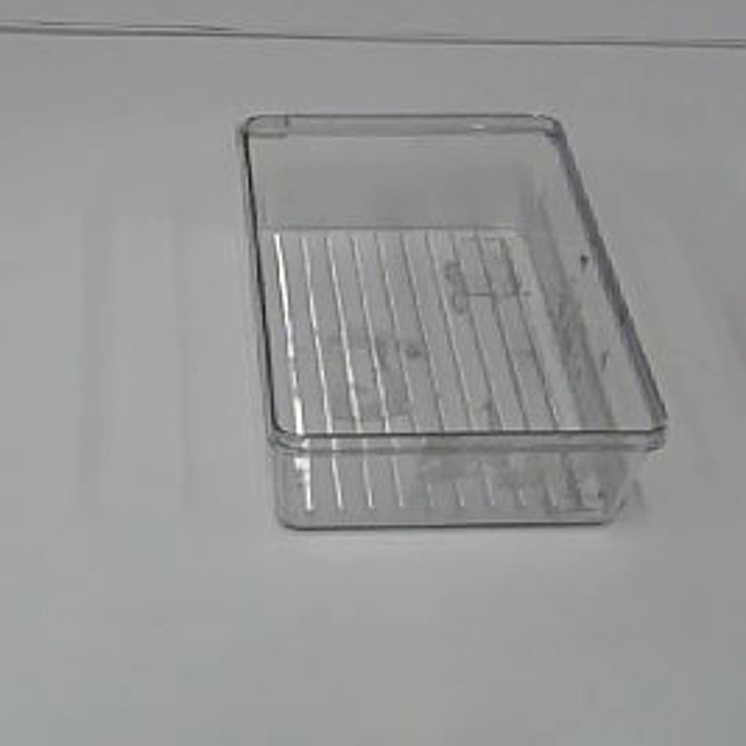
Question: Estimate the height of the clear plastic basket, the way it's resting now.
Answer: 4.3 centimeters

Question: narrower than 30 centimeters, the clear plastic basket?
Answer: Yep

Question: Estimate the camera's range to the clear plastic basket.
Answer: 55.3 centimeters

